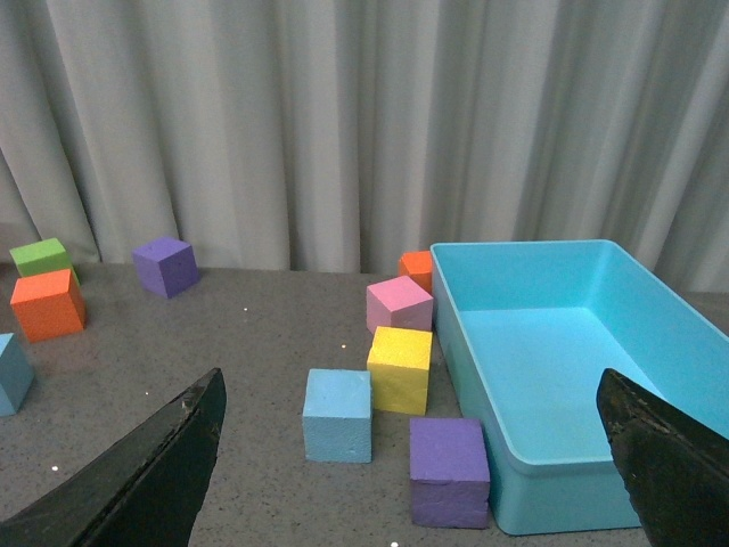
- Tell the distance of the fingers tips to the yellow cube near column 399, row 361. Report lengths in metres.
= 0.346
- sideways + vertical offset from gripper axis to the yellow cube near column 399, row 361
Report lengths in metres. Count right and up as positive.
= [0.024, -0.220]
